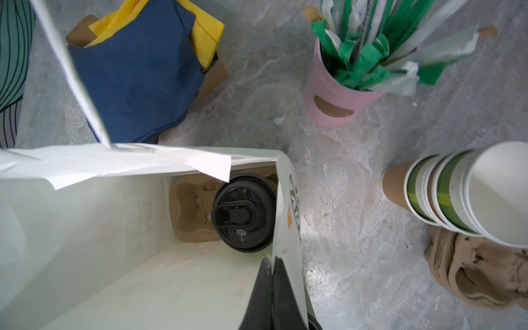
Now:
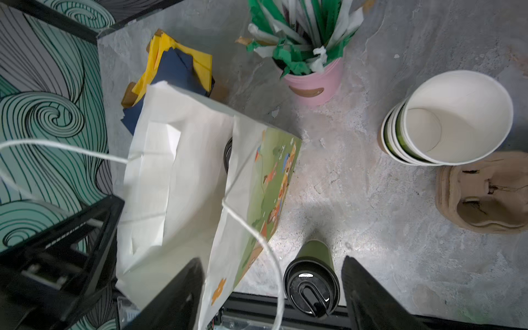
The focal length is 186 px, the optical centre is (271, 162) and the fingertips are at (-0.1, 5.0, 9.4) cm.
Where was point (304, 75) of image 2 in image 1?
[353, 89]
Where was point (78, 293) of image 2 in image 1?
out of view
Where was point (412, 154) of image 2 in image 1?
[451, 217]
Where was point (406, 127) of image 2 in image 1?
[467, 191]
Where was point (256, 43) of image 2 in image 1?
[326, 24]
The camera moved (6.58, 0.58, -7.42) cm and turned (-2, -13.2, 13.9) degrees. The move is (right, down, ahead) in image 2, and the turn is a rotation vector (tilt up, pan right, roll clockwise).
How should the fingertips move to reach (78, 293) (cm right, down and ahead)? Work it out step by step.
Same point in image 1: out of view, so can't triangulate
Depth ≈ 15.4 cm
Right of the camera ≈ -16.1 cm
Down from the camera ≈ 10.2 cm
From the fingertips = (right, down, depth) - fingertips = (-16.1, 10.2, 15.4) - (-0.1, 5.0, 9.4) = (-16.0, 5.2, 6.0) cm
Is that point where the fingertips would close? no
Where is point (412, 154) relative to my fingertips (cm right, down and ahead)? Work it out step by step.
Same point in image 1: (451, 217)
Lens distortion: small
Corrected for the turn = (451, 217) rotated by (2, 13.2, -13.9) degrees = (570, 162)
Shift in x = 570 - 412 = 158 px
Pixels from centre = 570 - 271 = 299 px
Depth = (focal length · move right - pixels from centre · move ahead) / shift = (186 · 6.58 - 299 · (-7.42)) / 158 = (1223.88 - (-2218.58)) / 158 = 3442.46 / 158 = 21.8 cm
Right of the camera = (x - centre x) · depth / focal length = (412 - 271) · 21.8 / 186 = 16.5 cm
Down from the camera = (y - centre y) · depth / focal length = (154 - 162) · 21.8 / 186 = -0.9 cm
From the fingertips = (right, down, depth) - fingertips = (16.5, -0.9, 21.8) - (-0.1, 5.0, 9.4) = (16.6, -5.9, 12.4) cm
Is that point where the fingertips would close? no
